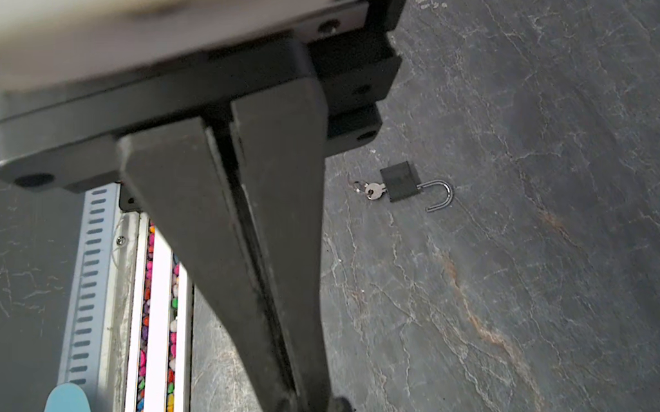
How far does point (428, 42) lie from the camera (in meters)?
0.484

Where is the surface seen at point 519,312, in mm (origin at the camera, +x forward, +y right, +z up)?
(382, 159, -83)

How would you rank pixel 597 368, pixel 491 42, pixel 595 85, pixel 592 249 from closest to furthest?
pixel 597 368, pixel 592 249, pixel 595 85, pixel 491 42

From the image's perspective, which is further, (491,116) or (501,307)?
(491,116)

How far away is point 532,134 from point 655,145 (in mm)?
103

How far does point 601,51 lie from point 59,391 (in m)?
0.615

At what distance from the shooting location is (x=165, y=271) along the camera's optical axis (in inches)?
17.39

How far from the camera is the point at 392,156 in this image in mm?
445

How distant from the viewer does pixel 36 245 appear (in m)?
0.473

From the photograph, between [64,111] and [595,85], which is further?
[595,85]

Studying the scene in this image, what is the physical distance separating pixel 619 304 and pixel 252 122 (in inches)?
15.34

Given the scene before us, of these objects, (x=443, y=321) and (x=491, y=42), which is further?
(x=491, y=42)

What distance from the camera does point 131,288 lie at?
44.1 centimetres

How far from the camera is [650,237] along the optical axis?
0.387 meters

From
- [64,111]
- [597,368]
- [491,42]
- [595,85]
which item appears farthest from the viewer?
[491,42]

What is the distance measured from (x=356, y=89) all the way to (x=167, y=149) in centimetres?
6.1

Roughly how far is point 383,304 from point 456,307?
62 millimetres

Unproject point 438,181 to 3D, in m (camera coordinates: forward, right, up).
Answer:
(0.427, 0.104, 0.023)

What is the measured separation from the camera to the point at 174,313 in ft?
1.403

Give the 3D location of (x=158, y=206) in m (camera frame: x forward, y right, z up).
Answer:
(0.091, -0.037, 0.000)

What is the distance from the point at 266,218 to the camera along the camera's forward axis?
0.312 ft

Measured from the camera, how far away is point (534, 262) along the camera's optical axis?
0.393m

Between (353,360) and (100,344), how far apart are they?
0.821 ft
